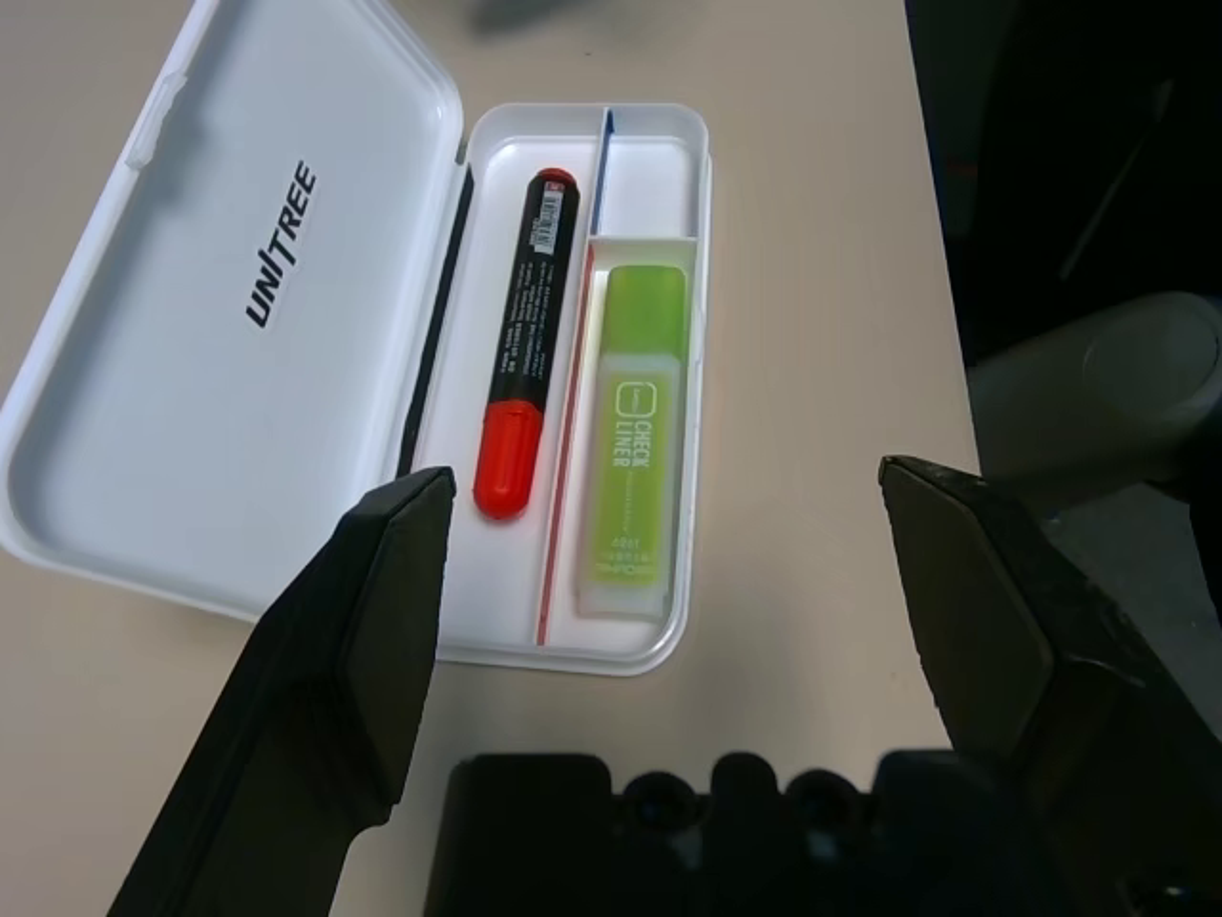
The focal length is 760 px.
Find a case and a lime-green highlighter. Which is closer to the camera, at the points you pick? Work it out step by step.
Case: pixel (201, 411), depth: about 17.5 cm
Lime-green highlighter: pixel (625, 574), depth: about 20.0 cm
Depths: 17.5 < 20.0
Closer: case
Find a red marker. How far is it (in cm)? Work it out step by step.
Position in the image: (548, 218)
Edges: (501, 339), (553, 348)
Size in pixels = sqrt((553 - 501)^2 + (348 - 339)^2) = 53 px
True size: about 1.6 cm
Depth = focal length * true size / size in pixels = 760 * 1.6 / 53 = 22.9 cm
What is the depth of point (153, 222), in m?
0.170
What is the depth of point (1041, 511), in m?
0.403
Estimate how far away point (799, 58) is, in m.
0.296
